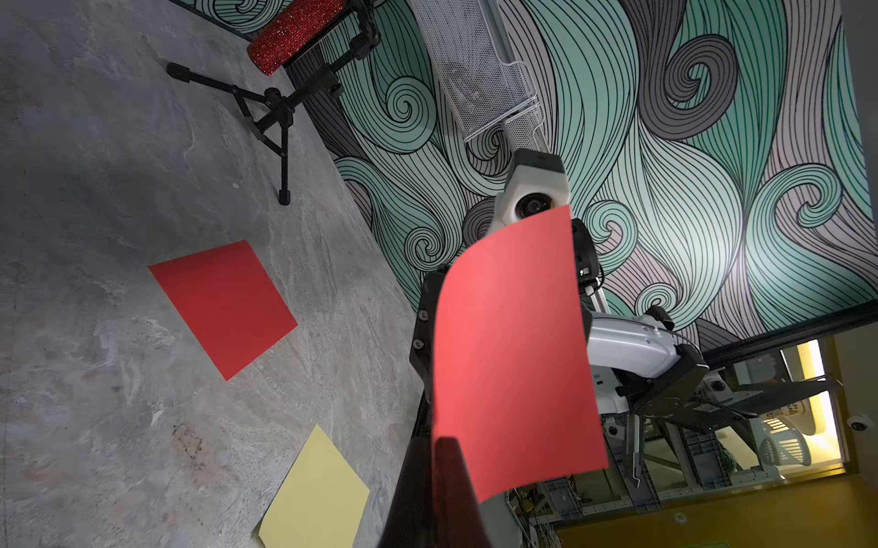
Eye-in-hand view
From the fingertips, how far forward (along the gripper axis) is the red paper located at (217, 286), in m? Round it. Digits only. 0.23
In image terms, is the red paper located at (217, 286) left of the end effector? Yes or no? yes
